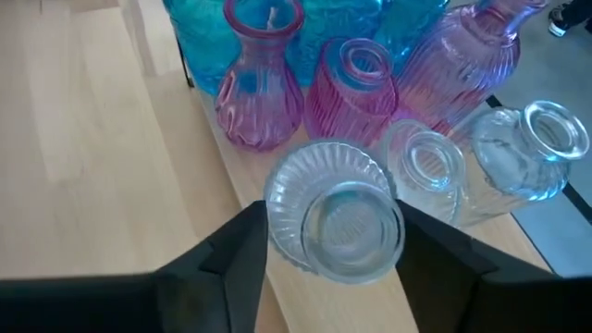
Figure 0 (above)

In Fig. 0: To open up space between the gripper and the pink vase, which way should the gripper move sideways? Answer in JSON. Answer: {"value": "left"}
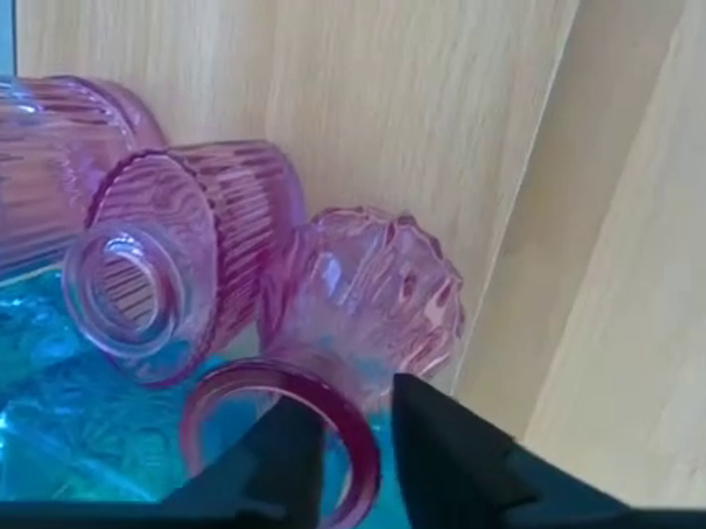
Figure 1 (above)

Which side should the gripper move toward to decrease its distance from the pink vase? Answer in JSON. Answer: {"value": "left"}
